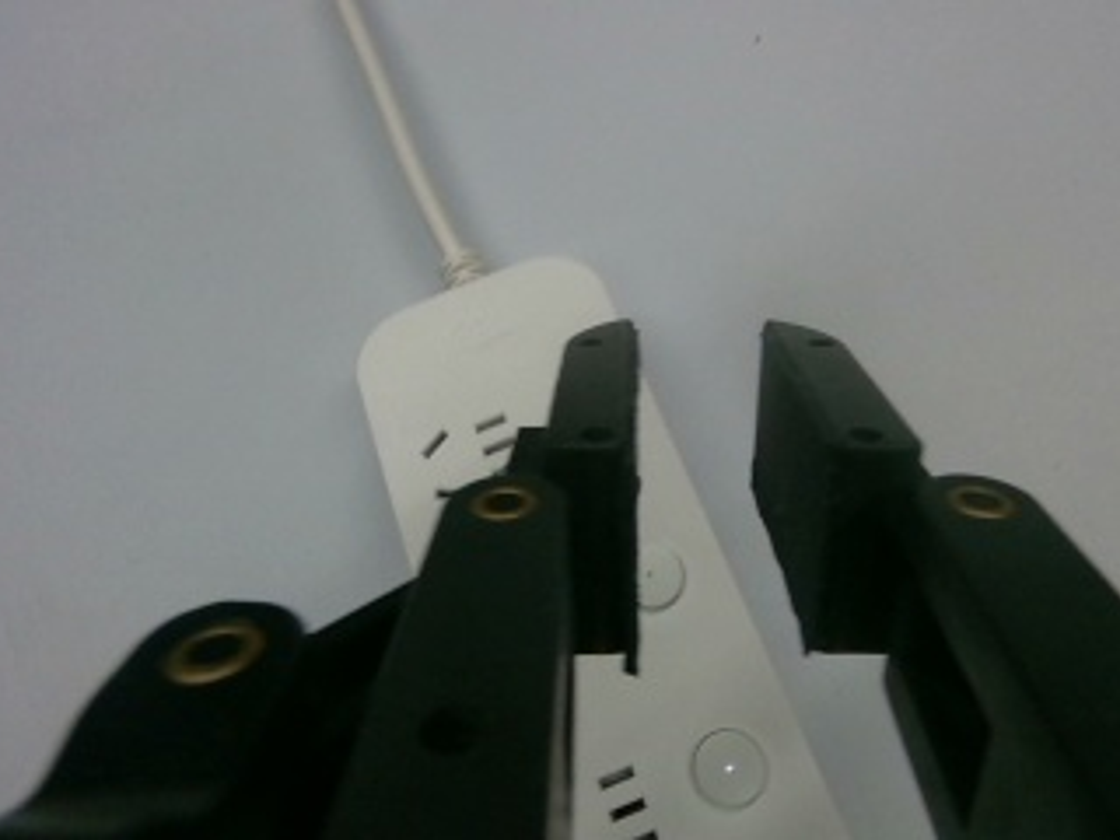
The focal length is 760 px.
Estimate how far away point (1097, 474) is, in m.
0.199
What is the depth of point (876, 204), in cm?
23.5
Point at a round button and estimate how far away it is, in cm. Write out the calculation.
Pixel: (729, 764)
Endpoints: (694, 768), (768, 768)
Size in pixels = 768 - 694 = 74 px
Real size ≈ 1.5 cm
Distance = focal length · real size / size in pixels = 760 · 1.5 / 74 = 15.4 cm
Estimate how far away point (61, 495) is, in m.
0.228
